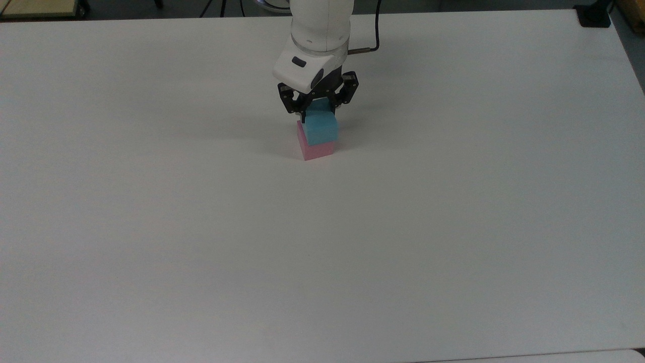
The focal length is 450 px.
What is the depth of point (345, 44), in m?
0.654
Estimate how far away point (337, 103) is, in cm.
81.9
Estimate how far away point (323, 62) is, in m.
0.644
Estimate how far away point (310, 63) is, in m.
0.645
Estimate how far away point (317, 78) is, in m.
0.656
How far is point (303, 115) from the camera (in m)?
0.828
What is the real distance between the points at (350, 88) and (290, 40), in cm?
16.9
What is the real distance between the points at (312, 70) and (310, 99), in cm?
13.7
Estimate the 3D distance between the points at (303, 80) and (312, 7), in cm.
10.6
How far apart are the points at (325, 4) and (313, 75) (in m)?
0.107
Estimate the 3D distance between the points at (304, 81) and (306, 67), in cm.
2.1
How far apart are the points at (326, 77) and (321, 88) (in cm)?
2.5
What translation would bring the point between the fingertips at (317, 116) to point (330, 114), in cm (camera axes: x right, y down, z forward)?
2.6, -0.2, -0.7
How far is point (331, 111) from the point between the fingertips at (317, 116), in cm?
3.1
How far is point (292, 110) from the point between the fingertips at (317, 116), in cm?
7.3
